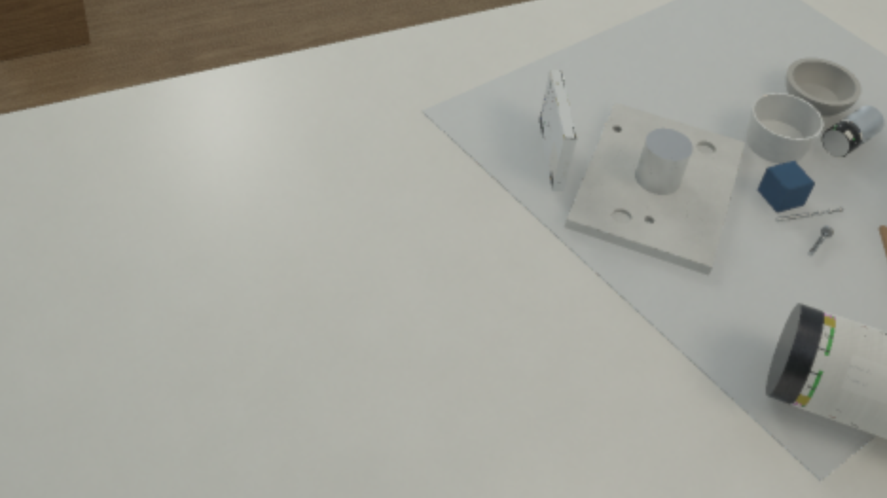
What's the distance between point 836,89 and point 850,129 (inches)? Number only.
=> 3
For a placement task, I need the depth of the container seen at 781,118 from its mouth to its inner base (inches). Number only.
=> 1
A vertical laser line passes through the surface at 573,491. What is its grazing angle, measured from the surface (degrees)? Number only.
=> 90
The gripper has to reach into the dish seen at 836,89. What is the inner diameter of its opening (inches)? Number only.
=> 2
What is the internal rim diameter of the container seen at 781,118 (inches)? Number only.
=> 2
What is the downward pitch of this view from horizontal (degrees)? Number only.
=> 48
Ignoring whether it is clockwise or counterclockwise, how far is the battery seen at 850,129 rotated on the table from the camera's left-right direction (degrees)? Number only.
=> 41
